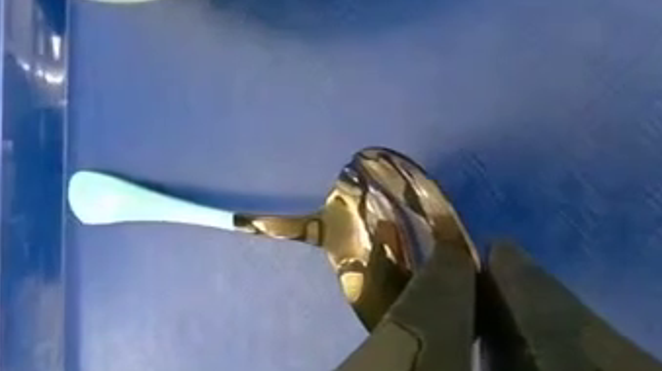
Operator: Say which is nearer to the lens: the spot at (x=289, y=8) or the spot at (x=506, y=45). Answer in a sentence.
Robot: From the camera's viewpoint, the closer of the spot at (x=289, y=8) and the spot at (x=506, y=45) is the spot at (x=506, y=45).
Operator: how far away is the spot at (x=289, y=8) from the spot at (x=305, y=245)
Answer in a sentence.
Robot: The distance separating the spot at (x=305, y=245) and the spot at (x=289, y=8) is roughly 2.7 inches.
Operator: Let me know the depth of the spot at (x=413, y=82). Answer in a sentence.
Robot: From the lens, the spot at (x=413, y=82) is about 6.3 inches away.
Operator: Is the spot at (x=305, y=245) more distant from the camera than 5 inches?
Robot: Yes
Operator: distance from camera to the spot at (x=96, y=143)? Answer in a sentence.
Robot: The spot at (x=96, y=143) has a depth from the camera of 10.1 inches.
